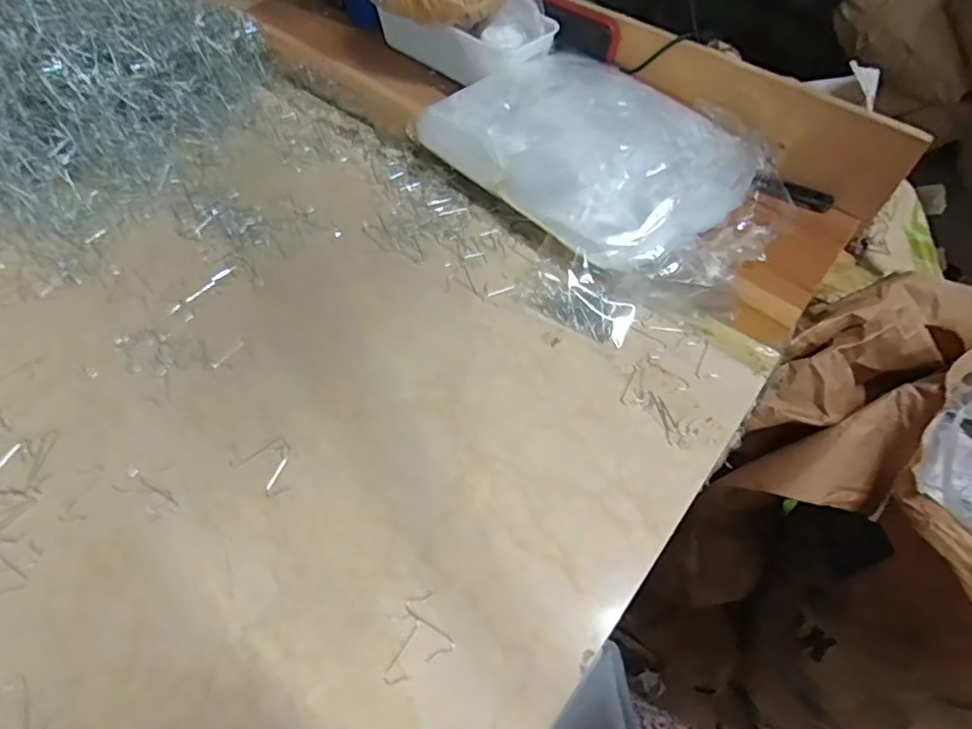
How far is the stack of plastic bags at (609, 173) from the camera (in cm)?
52.3
